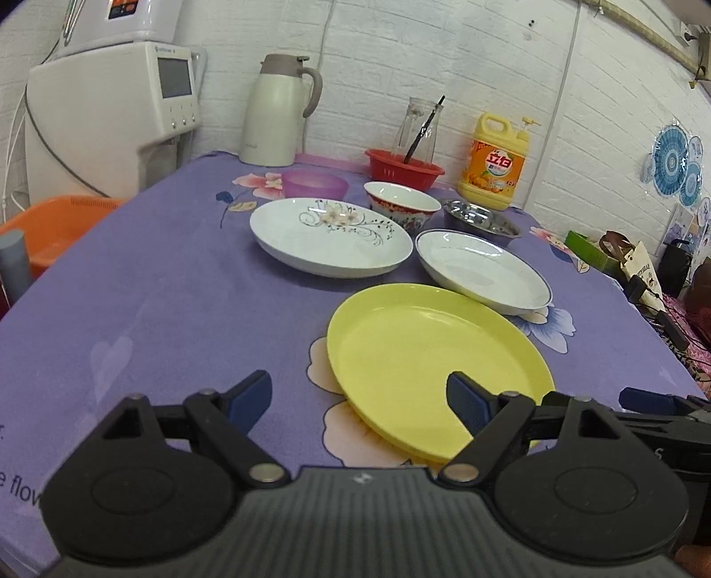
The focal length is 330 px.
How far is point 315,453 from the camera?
16.7cm

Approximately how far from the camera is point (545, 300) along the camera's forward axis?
333 millimetres

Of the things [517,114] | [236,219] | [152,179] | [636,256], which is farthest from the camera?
[636,256]

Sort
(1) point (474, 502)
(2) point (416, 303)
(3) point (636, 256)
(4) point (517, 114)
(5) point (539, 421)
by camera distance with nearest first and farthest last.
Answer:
(1) point (474, 502) < (5) point (539, 421) < (2) point (416, 303) < (4) point (517, 114) < (3) point (636, 256)

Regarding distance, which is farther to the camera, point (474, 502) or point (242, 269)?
point (242, 269)

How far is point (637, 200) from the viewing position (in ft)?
2.99

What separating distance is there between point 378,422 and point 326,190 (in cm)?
33.9

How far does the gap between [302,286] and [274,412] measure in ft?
0.45

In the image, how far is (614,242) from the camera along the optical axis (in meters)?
0.83

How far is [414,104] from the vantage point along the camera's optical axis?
613mm

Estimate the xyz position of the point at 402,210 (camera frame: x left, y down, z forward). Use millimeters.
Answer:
(-46, -109, 416)

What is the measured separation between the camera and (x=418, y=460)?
17.6cm

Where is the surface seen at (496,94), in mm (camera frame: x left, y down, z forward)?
(-348, -538, 719)

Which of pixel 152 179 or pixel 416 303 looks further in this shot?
pixel 152 179

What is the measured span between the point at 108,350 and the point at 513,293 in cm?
41.2

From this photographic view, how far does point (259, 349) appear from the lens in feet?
0.73

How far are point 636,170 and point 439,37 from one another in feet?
2.80

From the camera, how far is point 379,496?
5.3cm

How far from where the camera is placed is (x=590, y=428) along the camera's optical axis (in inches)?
2.95

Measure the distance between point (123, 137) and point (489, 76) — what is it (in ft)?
2.89

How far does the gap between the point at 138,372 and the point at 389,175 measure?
2.000 feet

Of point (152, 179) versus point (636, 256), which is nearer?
point (152, 179)

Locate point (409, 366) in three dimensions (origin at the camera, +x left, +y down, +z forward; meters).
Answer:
(-0.032, 0.052, 0.241)
